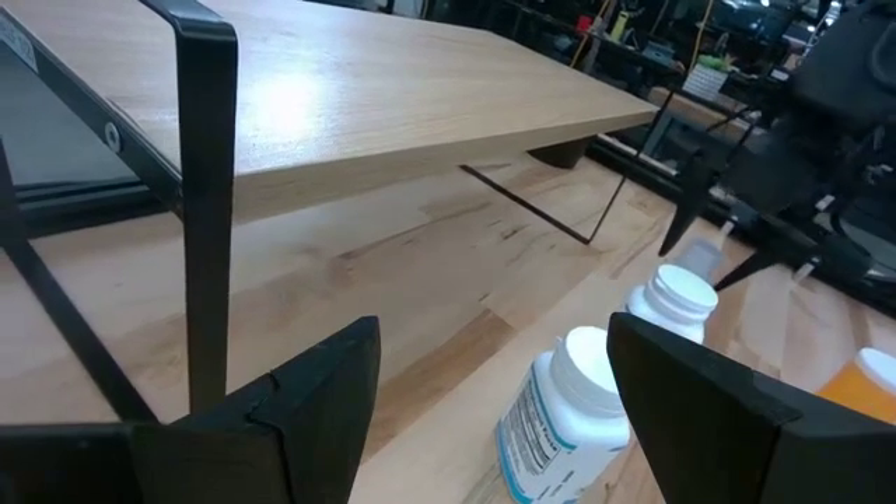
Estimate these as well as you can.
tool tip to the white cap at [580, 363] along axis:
7 centimeters
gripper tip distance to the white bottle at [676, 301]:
20 centimeters
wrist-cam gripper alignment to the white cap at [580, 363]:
Right: 4 centimeters / down: 5 centimeters
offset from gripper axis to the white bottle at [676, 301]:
Right: 12 centimeters / down: 6 centimeters
